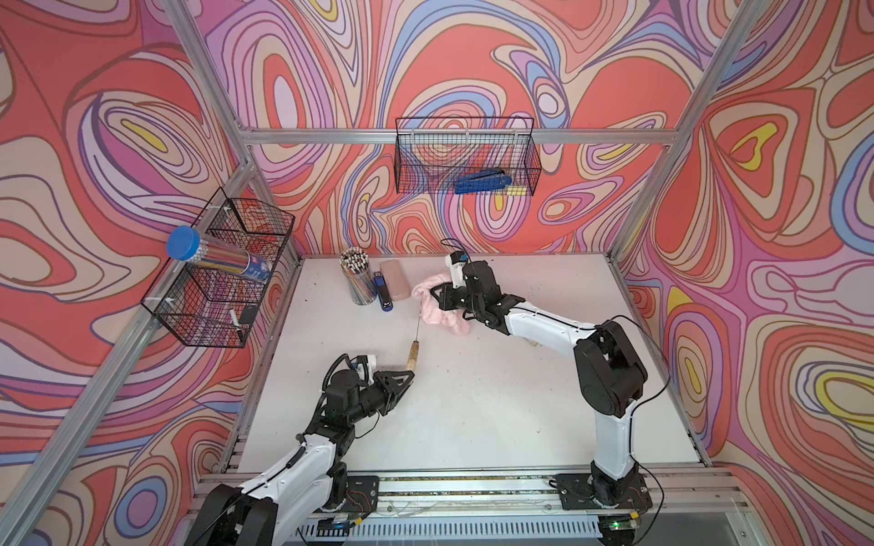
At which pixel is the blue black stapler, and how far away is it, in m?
(382, 289), 1.082 m
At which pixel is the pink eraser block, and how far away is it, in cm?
(398, 290), 110.2 cm
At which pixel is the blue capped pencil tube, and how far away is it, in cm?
(185, 243), 63.4 cm
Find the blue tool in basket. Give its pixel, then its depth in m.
(497, 180), 0.874 m
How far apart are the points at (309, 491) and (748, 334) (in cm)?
94.0
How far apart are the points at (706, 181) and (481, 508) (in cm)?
95.0
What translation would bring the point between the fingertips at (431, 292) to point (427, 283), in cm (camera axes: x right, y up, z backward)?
-1.2, 2.5, 2.1
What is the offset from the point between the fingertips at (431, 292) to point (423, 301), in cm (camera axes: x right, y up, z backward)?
-2.2, -2.4, 1.3
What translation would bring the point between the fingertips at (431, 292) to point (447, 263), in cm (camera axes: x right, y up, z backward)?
4.1, 7.4, 6.8
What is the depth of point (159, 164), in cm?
66.5
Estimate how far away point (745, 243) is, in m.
0.723
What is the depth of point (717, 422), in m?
0.814
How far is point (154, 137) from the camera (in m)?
0.654
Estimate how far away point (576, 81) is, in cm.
83.6
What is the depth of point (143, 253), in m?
0.633
